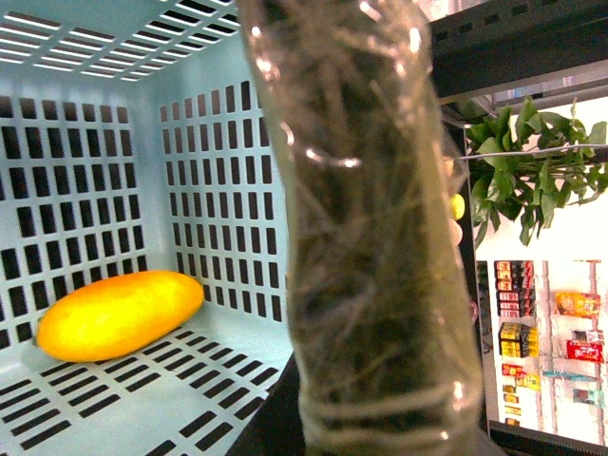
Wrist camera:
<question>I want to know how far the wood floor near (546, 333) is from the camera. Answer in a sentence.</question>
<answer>No wood floor in view, so I can't say.</answer>
